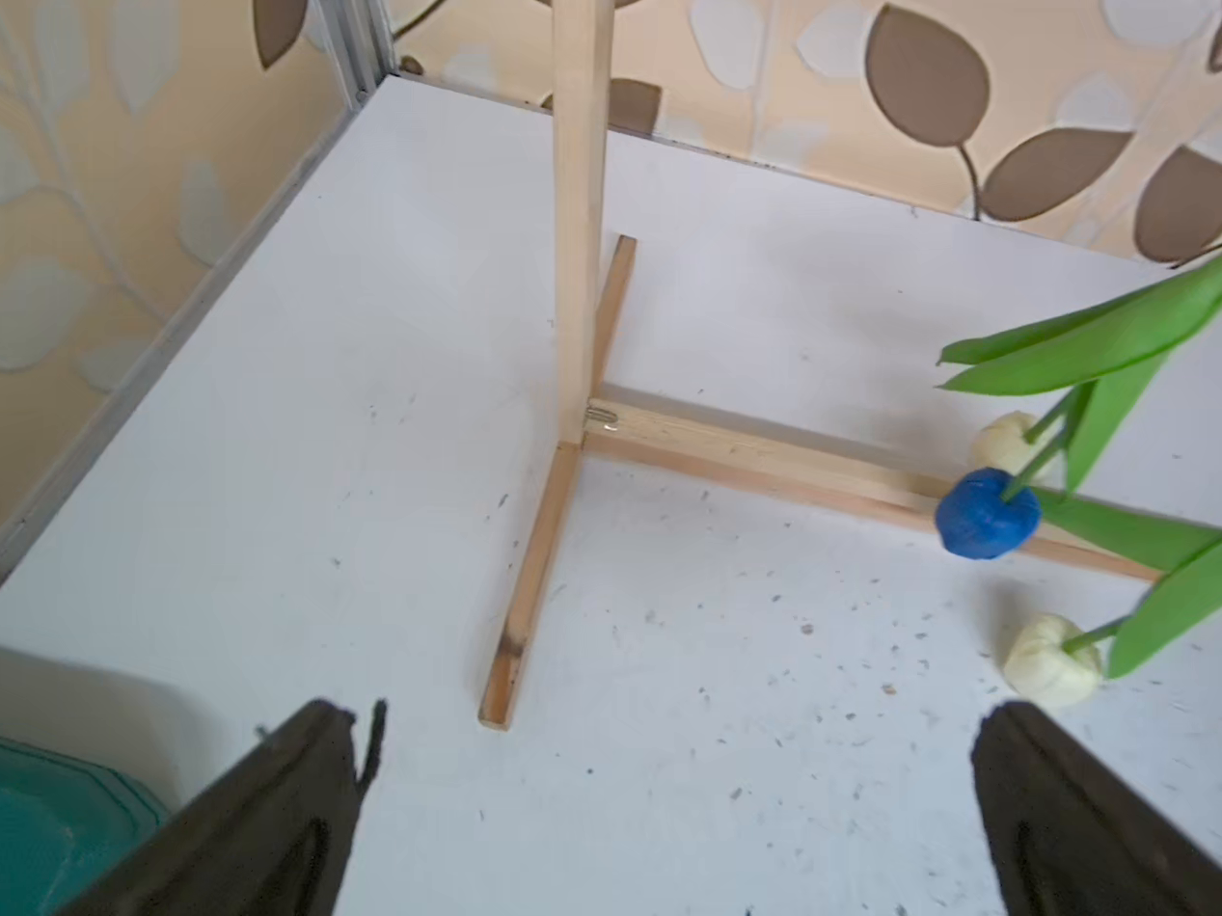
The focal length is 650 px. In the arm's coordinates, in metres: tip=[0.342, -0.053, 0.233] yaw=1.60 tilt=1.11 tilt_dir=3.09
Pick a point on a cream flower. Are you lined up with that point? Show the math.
Cream flower: at (1056, 677)
Where the gripper would land, going straight down: (590, 827)
Gap right in the picture ~ 0.211 m
Gap up in the picture ~ 0.053 m
Picture right, in the arm's axes = (cos(yaw), sin(yaw)) = (cos(1.60), sin(1.60)) = (-0.029, 1.000)
Picture up, in the arm's axes = (-sin(yaw), cos(yaw)) = (-1.000, -0.029)
Move = gap right * picture right + gap up * picture up = 0.211 * (-0.029, 1.000) + 0.053 * (-1.000, -0.029) = (-0.059, 0.209) m
Goal = tip + move = (0.342, -0.053) + (-0.059, 0.209) = (0.283, 0.156) m
Length of the move = sqrt((-0.059)**2 + 0.209**2) = 0.217 m
Lined up (within 0.02 m)? 0.217 >= 0.02, so no
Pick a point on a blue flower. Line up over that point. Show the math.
Blue flower: at (986, 525)
Where the gripper would land, going straight down: (590, 827)
Gap right in the picture ~ 0.172 m
Gap up in the picture ~ 0.107 m
Picture right, in the arm's axes = (cos(yaw), sin(yaw)) = (cos(1.60), sin(1.60)) = (-0.029, 1.000)
Picture up, in the arm's axes = (-sin(yaw), cos(yaw)) = (-1.000, -0.029)
Move = gap right * picture right + gap up * picture up = 0.172 * (-0.029, 1.000) + 0.107 * (-1.000, -0.029) = (-0.112, 0.169) m
Goal = tip + move = (0.342, -0.053) + (-0.112, 0.169) = (0.230, 0.116) m
Length of the move = sqrt((-0.112)**2 + 0.169**2) = 0.203 m
Lined up before moving (within 0.02 m)? 0.203 >= 0.02, so no
